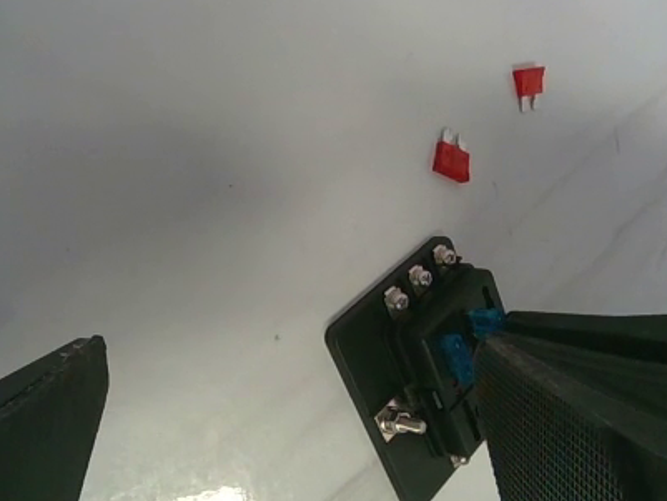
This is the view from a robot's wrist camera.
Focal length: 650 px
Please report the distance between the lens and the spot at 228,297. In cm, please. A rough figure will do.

approximately 20 cm

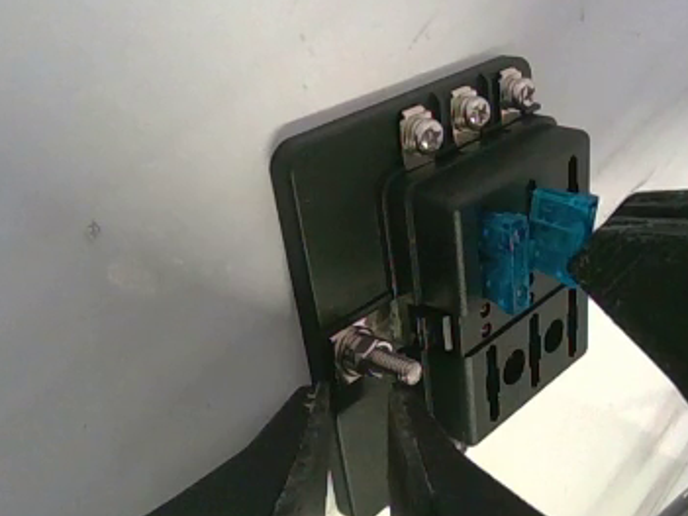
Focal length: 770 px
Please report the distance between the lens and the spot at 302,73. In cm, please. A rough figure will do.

approximately 13 cm

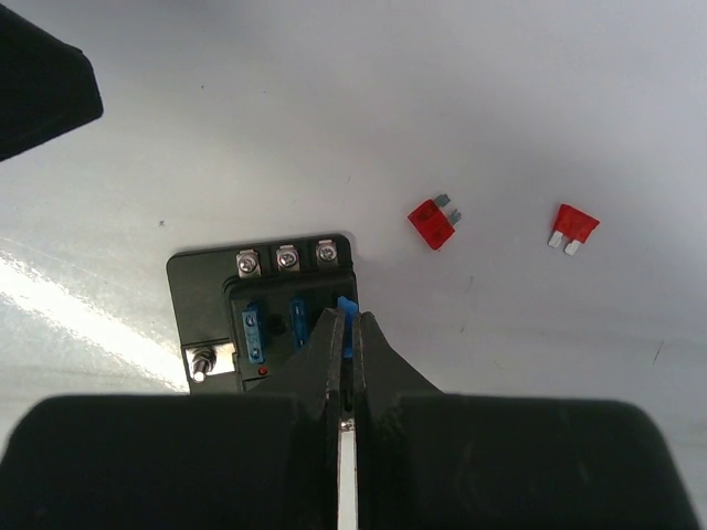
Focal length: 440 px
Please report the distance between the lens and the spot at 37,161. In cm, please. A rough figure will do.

approximately 15 cm

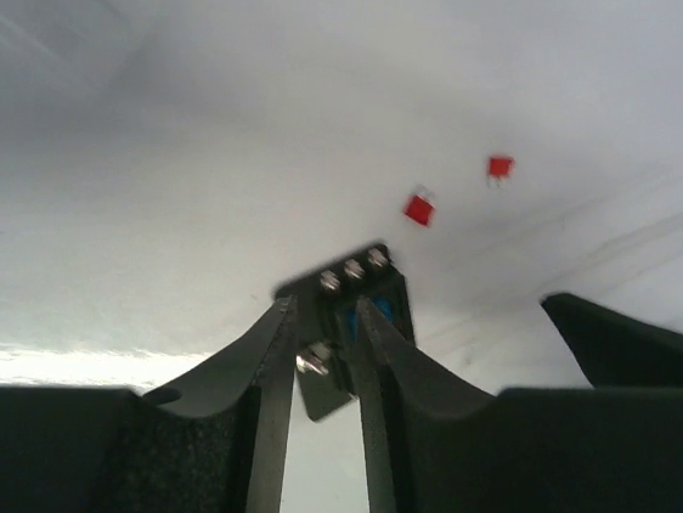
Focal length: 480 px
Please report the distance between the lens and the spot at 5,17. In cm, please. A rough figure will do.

approximately 16 cm

